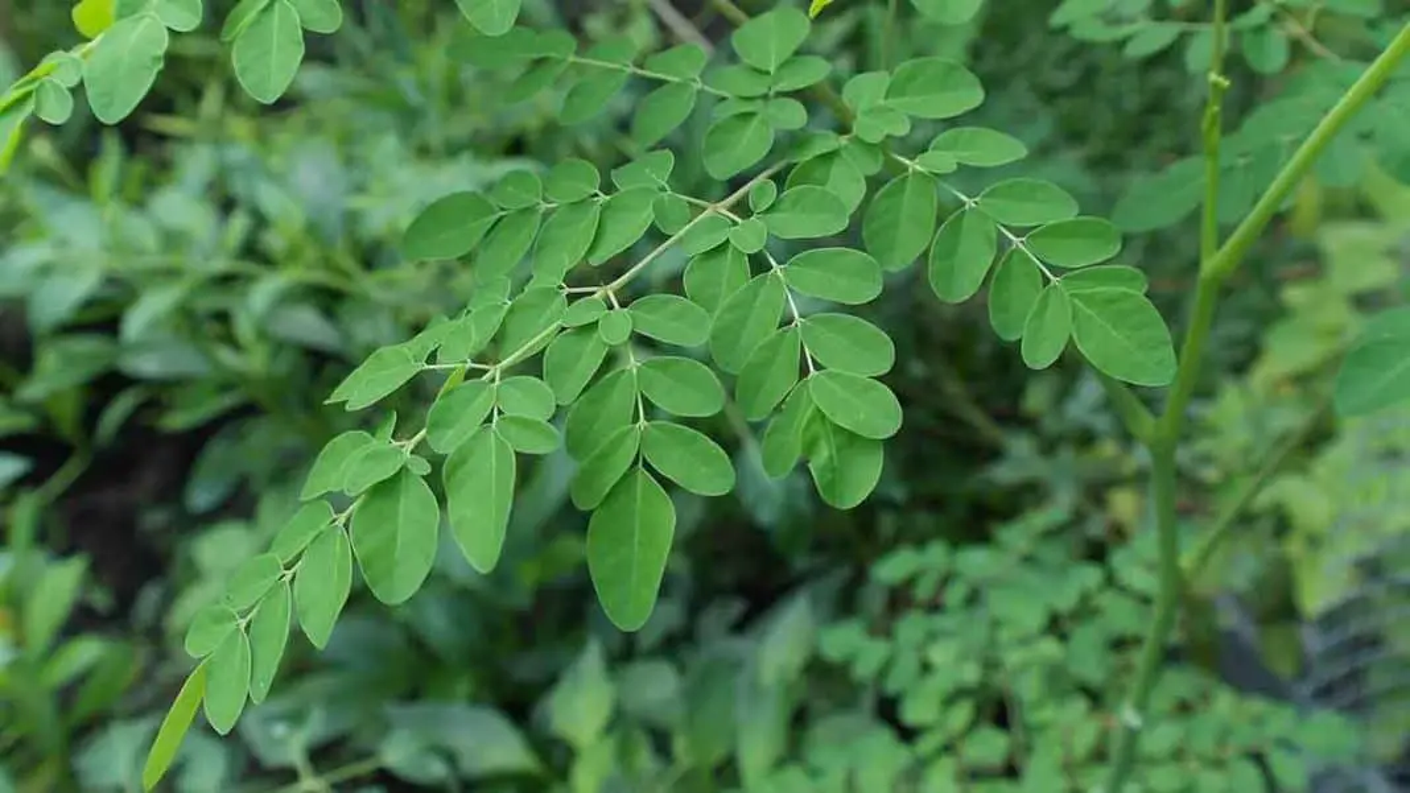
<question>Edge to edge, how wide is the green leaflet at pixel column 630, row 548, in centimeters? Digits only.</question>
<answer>1.2</answer>
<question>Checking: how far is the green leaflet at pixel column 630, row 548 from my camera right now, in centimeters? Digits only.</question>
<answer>28.6</answer>
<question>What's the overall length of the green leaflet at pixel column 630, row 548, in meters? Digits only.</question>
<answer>0.024</answer>
